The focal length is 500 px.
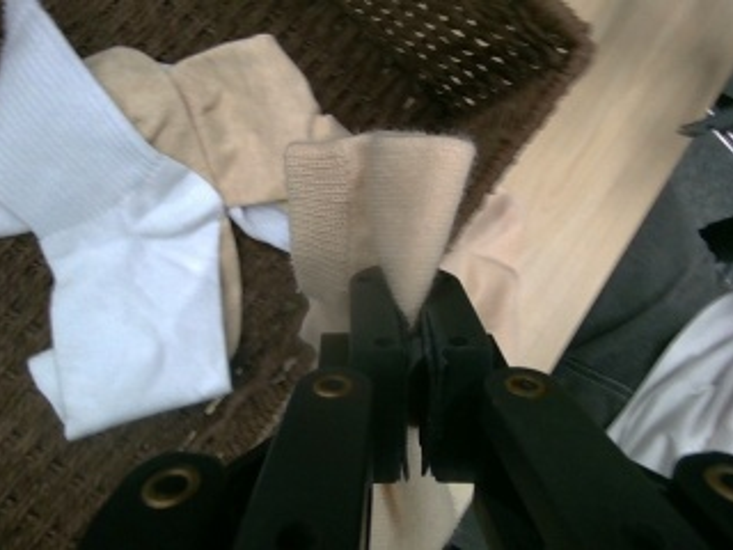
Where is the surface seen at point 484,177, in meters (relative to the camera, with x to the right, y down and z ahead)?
(0.046, -0.038, 0.196)

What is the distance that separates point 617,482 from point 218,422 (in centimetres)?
24.4

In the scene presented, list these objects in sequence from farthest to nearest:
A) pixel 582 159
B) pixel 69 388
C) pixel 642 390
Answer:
pixel 642 390 → pixel 582 159 → pixel 69 388

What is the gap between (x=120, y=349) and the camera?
23.4 centimetres

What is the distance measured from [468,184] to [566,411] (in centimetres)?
14.5

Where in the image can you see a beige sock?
(379,211)

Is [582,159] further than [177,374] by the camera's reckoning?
Yes

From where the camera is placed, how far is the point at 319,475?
5.5 centimetres

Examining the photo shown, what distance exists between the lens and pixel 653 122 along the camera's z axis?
1.241ft

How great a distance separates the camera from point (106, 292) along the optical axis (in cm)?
23.5

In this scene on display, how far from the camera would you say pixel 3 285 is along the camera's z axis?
236 millimetres

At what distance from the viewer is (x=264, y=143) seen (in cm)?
25.6

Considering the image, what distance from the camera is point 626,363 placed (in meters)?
0.452

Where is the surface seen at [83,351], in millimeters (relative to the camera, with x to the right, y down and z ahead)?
(-134, 36, 231)

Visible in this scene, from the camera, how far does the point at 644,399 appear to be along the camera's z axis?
0.427 meters

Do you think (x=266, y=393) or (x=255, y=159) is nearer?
(x=266, y=393)

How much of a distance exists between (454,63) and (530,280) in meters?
0.153

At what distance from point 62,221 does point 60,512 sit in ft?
0.475

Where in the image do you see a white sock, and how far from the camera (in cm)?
(113, 260), 23.7 cm
